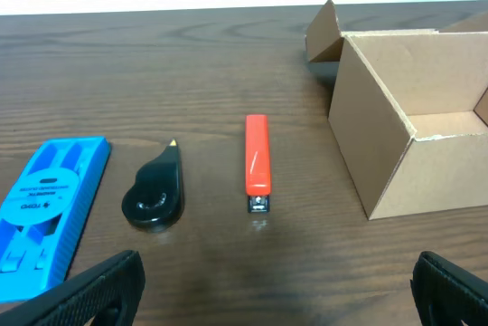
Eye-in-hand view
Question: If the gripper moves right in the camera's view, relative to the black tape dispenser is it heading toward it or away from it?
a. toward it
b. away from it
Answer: b

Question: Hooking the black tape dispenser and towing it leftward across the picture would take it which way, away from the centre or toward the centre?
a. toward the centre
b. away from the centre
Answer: b

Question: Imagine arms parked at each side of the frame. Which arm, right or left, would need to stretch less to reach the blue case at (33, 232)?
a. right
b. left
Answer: b

